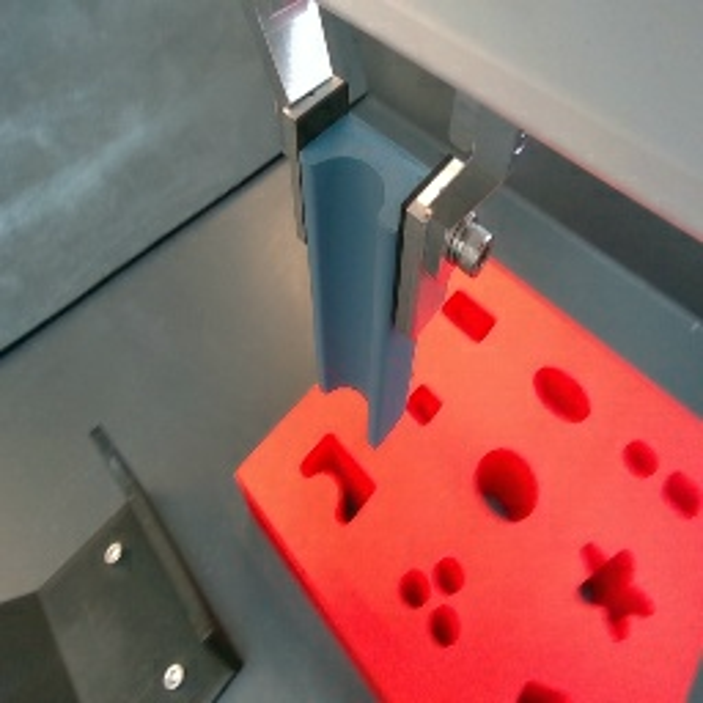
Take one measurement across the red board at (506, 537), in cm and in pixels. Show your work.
True size: about 23.9 cm
Opposite edges: (353, 658), (677, 403)
Size in pixels = sqrt((677 - 353)^2 + (658 - 403)^2) = 412 px
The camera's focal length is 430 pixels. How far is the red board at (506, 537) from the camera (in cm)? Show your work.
Depth = focal length * true size / size in pixels = 430 * 23.9 / 412 = 24.9 cm
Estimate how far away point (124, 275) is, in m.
0.411
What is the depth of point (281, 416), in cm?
33.5
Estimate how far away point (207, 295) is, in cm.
39.5
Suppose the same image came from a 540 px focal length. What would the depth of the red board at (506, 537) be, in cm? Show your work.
Depth = focal length * true size / size in pixels = 540 * 23.9 / 412 = 31.3 cm
